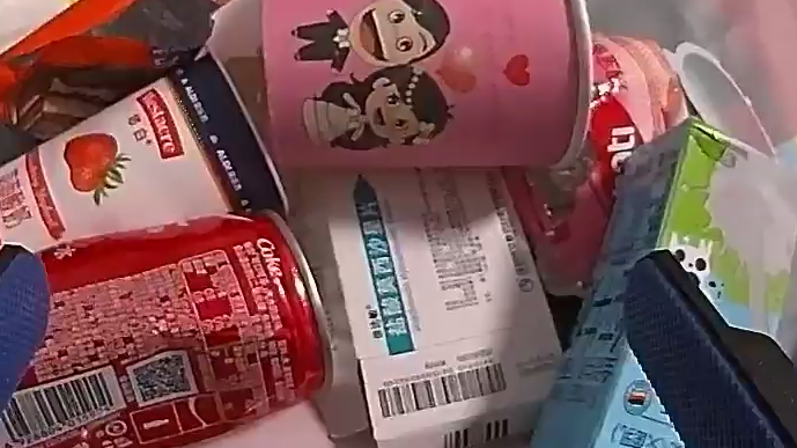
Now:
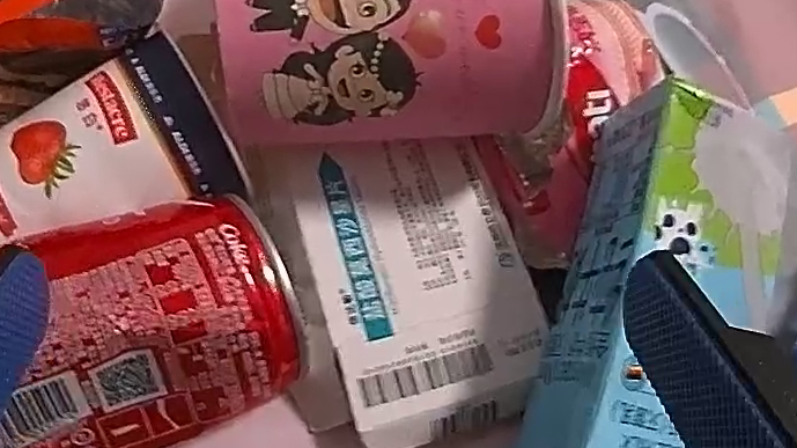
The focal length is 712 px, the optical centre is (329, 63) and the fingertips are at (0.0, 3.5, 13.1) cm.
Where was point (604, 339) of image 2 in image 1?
[610, 364]
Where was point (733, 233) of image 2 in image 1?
[741, 271]
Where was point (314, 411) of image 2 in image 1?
[334, 418]
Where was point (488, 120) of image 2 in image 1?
[516, 152]
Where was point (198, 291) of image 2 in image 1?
[233, 299]
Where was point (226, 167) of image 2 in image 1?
[265, 185]
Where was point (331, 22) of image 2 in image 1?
[370, 55]
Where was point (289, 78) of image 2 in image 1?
[329, 105]
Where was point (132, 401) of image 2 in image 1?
[165, 397]
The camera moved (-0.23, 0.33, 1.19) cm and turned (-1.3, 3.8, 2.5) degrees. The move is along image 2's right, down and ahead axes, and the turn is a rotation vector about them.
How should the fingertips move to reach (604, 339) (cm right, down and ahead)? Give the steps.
In image 1: (610, 364)
Lens distortion: too large to triangulate
Depth by eye ~ 15.0 cm
Right of the camera ~ 6.5 cm
Down from the camera ~ 6.5 cm
From the fingertips = (right, down, depth) - fingertips = (6.5, 6.5, 15.0) - (0.0, 3.5, 13.1) = (6.5, 3.0, 1.9) cm
If I closed now, would that point be between the fingertips? no
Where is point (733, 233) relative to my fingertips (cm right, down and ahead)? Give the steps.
In image 1: (741, 271)
Lens distortion: too large to triangulate
Depth by eye ~ 16.2 cm
Right of the camera ~ 10.7 cm
Down from the camera ~ 4.5 cm
From the fingertips = (right, down, depth) - fingertips = (10.7, 4.5, 16.2) - (0.0, 3.5, 13.1) = (10.7, 1.0, 3.1) cm
If I closed now, would that point be between the fingertips? no
